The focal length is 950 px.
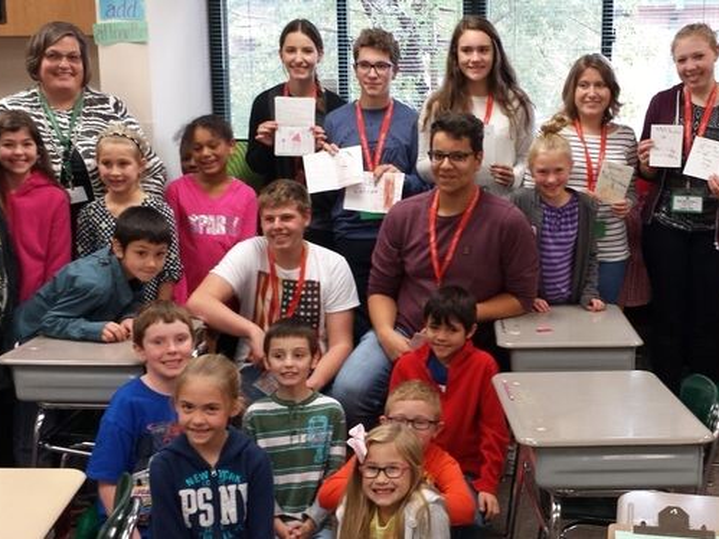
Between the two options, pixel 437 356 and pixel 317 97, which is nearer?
pixel 437 356

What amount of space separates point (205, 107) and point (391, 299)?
2134 mm

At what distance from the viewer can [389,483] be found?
241cm

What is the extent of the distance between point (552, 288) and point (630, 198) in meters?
0.57

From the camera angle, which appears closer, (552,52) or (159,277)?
(159,277)

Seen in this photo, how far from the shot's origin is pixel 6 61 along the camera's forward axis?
490 centimetres

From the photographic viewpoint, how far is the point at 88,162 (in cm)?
378

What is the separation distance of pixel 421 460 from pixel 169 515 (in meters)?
0.65

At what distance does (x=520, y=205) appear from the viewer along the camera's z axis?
353 cm

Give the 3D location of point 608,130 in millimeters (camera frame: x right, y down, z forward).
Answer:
(1002, -559, 3774)

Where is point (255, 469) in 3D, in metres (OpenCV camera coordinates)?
(-0.26, 0.50, 2.37)

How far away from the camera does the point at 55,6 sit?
4366 millimetres

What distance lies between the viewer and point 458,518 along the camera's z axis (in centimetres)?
253

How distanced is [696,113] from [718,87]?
0.15 metres

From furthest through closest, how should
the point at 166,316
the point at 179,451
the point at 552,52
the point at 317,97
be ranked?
the point at 552,52, the point at 317,97, the point at 166,316, the point at 179,451

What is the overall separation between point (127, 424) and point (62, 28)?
6.17 feet

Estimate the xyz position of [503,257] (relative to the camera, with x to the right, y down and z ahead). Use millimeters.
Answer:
(499, -42, 3264)

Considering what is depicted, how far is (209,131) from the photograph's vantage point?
3676 millimetres

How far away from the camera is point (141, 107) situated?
4.31 metres

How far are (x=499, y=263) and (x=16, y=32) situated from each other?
262 cm

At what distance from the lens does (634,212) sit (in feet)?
13.2

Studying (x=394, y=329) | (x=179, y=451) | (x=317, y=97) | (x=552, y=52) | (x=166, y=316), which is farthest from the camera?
(x=552, y=52)

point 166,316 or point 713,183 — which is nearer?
point 166,316
